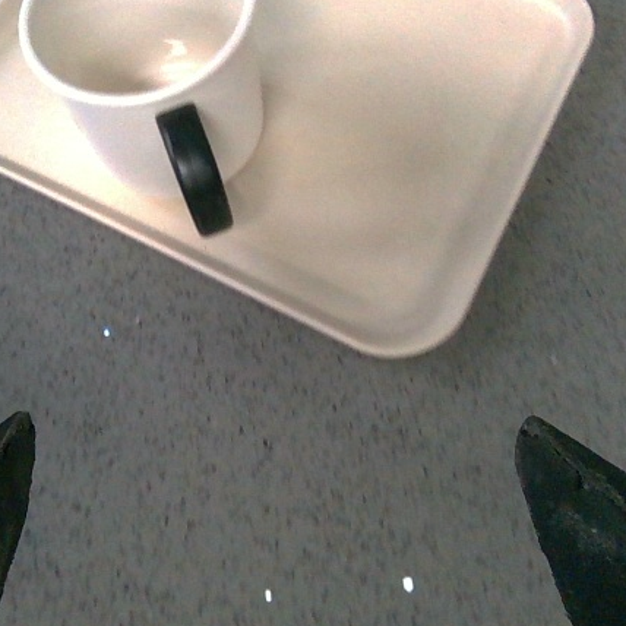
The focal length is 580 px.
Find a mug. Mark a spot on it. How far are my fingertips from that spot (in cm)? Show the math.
Where the fingertips would meet: pixel (274, 433), depth ≈ 10.0 cm
Mug: pixel (135, 31), depth ≈ 27.1 cm
Forward = object depth - fingertip depth = 27.1 - 10.0 = 17.1 cm
Right of the fingertips ≈ -5.2 cm
Down from the fingertips ≈ -14.9 cm
Distance = √(forward² + right² + down²) = √(17.1² + (-5.2)² + (-14.9)²) = 23.3 cm
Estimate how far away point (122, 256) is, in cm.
29.2
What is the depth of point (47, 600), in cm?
24.4
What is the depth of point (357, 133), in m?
0.295
